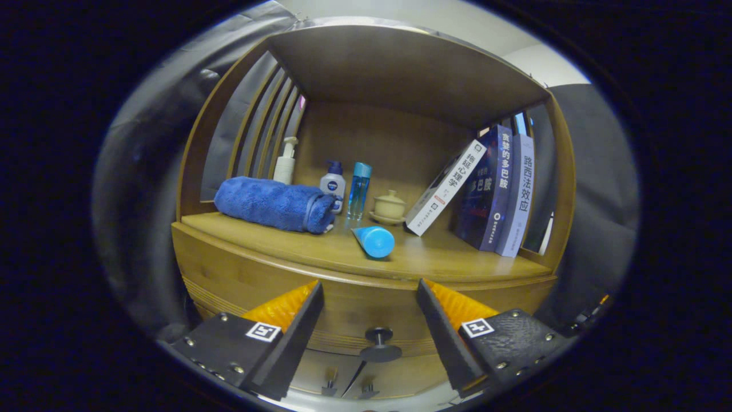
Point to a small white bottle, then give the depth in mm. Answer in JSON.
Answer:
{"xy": [332, 183], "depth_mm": 440}

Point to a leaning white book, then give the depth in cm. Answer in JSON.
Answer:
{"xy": [448, 187], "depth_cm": 33.3}

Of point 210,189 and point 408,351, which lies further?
point 210,189

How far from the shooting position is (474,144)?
0.319 metres

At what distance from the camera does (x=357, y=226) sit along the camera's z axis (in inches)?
13.62

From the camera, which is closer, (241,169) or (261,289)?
(261,289)

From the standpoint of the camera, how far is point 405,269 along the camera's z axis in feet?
0.579

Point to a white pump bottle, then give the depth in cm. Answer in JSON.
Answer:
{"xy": [285, 162], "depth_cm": 39.8}

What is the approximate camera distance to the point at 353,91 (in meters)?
0.402

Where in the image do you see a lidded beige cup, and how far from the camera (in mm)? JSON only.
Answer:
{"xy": [389, 206], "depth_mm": 409}

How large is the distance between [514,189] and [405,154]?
32.6cm

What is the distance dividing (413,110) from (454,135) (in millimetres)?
155

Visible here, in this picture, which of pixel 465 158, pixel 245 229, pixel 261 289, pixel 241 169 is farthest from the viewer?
pixel 465 158

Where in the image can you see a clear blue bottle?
[359,189]

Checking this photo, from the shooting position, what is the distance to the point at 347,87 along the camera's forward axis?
1.256ft

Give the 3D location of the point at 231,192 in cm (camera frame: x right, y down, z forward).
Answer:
(-19.1, -3.4, 20.6)

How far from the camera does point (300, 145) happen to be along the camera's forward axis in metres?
0.495

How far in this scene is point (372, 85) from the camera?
0.362m

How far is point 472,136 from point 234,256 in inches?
26.49

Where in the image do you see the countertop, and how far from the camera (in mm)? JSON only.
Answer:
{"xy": [446, 260], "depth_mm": 223}

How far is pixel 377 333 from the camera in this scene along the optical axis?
0.489ft

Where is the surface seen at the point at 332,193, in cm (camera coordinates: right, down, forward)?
(-9.1, -5.8, 44.5)

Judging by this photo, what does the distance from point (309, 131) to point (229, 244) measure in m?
0.465
